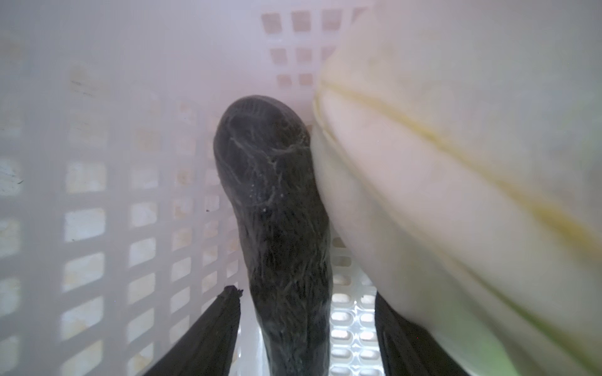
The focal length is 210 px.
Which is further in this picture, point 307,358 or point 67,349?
point 307,358

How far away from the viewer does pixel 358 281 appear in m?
0.116

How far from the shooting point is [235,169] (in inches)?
3.20

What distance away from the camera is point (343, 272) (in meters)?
0.117

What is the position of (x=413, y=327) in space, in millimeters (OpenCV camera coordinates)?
(36, 45, 68)

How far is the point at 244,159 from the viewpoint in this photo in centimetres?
8.0

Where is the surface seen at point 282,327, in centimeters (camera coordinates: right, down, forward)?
(-0.9, 5.7, 8.6)

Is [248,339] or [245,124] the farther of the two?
[248,339]

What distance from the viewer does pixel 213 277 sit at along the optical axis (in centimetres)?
11.6

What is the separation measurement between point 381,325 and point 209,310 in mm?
67

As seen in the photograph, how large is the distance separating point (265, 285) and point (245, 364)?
0.233 ft

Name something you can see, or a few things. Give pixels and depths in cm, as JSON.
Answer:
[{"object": "dark cucumber", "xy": [277, 195], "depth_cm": 8.0}]

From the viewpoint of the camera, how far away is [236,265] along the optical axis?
12.3 cm

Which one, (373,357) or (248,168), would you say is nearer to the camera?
(248,168)

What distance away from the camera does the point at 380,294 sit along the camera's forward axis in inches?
3.38

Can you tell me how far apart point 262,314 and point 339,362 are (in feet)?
0.212

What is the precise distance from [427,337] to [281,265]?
0.053 metres

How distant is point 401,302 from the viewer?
0.074 meters
